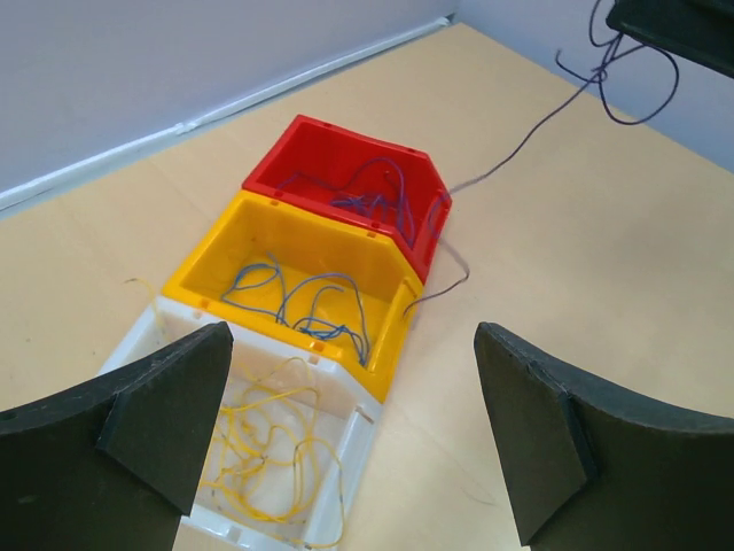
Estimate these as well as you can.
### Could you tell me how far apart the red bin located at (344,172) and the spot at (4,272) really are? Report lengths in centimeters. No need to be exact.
33 centimeters

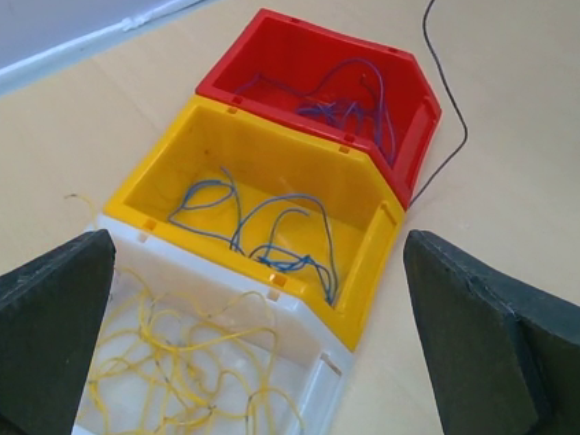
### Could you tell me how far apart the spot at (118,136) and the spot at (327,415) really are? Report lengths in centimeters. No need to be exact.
29 centimeters

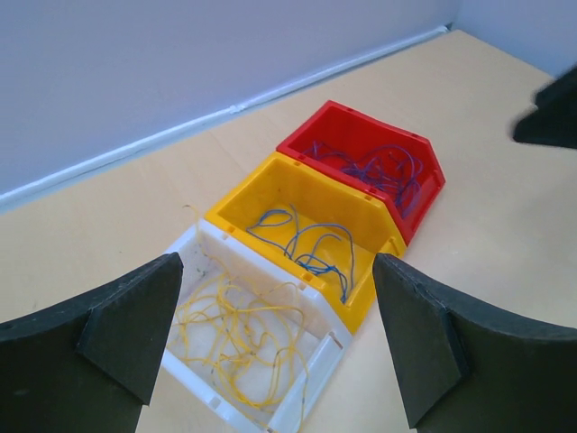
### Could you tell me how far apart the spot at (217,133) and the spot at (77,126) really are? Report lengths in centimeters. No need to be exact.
19 centimeters

